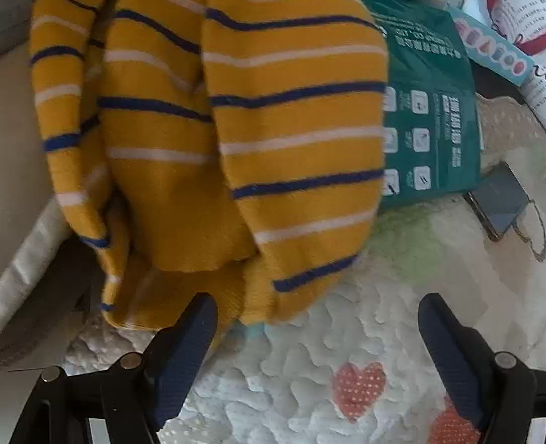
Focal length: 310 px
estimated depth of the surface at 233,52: 0.125 m.
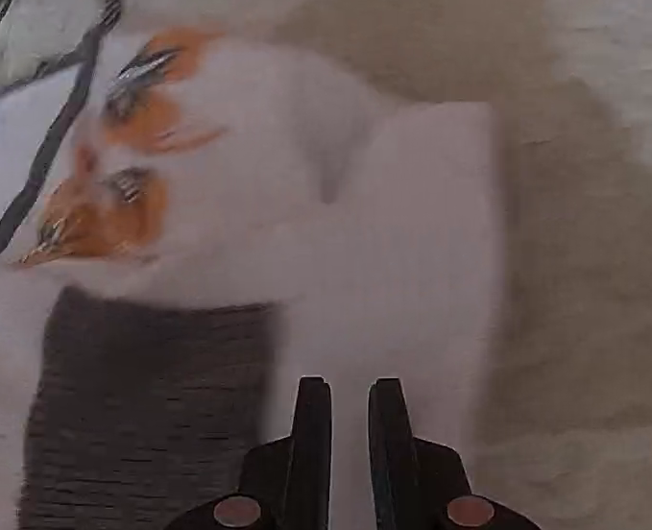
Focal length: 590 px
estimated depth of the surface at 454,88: 0.203 m.
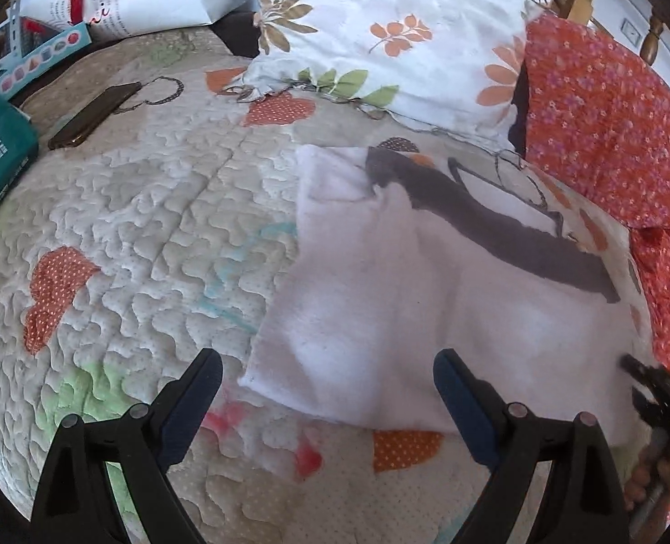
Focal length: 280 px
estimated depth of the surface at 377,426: 0.145 m.
